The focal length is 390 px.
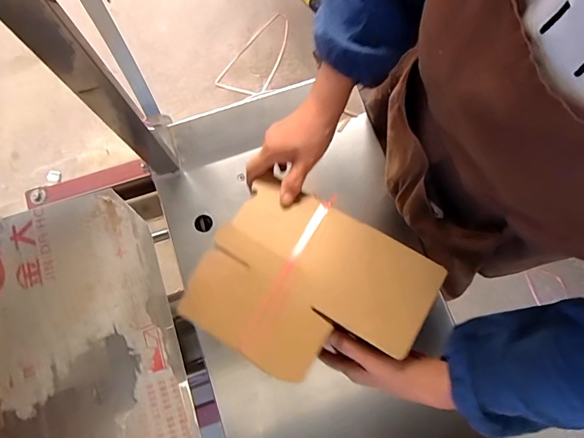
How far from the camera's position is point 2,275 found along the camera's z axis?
646 millimetres

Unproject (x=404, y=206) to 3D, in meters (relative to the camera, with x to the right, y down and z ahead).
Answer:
(0.151, -0.017, 0.519)

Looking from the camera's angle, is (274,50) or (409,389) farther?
(274,50)

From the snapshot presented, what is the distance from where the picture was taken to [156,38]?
145.0 cm

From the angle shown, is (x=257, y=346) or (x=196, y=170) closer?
(x=257, y=346)

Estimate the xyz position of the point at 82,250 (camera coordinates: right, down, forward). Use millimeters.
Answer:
(-363, 54, 674)

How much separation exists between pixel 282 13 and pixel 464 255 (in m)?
1.327

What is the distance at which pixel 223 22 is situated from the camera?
1510mm

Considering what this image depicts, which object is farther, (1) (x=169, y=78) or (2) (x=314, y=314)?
(1) (x=169, y=78)

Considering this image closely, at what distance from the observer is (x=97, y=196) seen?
0.696 meters

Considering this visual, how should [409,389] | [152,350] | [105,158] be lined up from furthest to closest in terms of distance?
[105,158] → [152,350] → [409,389]

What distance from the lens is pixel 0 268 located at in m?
0.648

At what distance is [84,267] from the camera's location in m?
0.666

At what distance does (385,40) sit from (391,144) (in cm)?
17.0

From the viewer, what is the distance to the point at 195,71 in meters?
1.461

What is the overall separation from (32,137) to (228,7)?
869 mm

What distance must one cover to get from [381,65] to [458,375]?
0.333 meters

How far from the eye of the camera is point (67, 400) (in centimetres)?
61.1

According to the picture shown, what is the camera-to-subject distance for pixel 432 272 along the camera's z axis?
0.440 metres

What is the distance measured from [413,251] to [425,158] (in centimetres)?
11.0

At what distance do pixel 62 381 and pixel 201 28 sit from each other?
1.318 m

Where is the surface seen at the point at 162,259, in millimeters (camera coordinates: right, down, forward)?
(-442, 139, 1325)

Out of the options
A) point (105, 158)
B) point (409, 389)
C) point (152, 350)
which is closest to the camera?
point (409, 389)
